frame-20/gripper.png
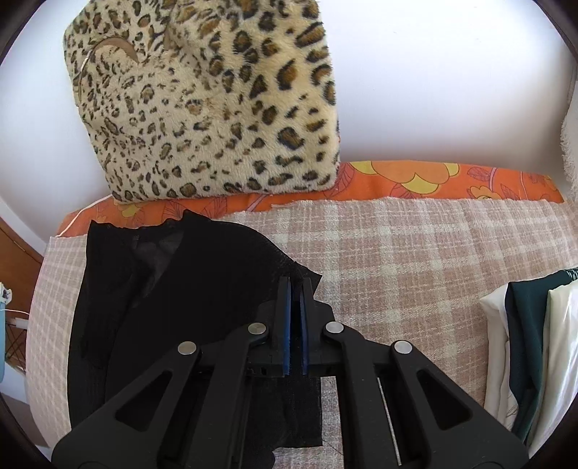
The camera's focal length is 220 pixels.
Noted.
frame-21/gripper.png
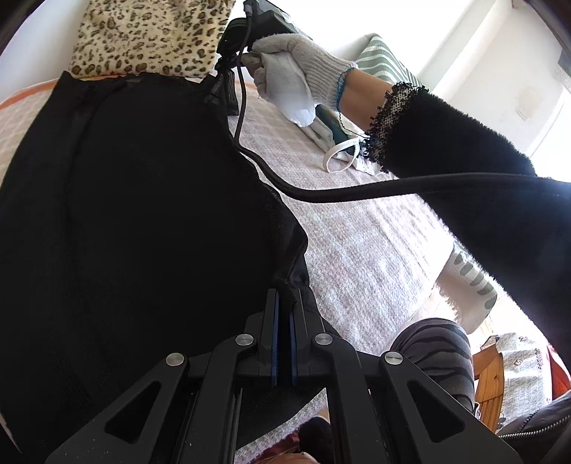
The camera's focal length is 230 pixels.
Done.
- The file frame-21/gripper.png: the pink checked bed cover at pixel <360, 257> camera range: 215 mm
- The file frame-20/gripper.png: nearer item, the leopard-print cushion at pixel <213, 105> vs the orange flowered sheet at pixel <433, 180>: The leopard-print cushion
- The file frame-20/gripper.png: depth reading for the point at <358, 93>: 254 mm
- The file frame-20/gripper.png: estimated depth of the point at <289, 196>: 249 mm
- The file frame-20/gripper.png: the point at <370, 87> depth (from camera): 249 mm
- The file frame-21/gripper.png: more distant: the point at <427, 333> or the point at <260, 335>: The point at <427, 333>
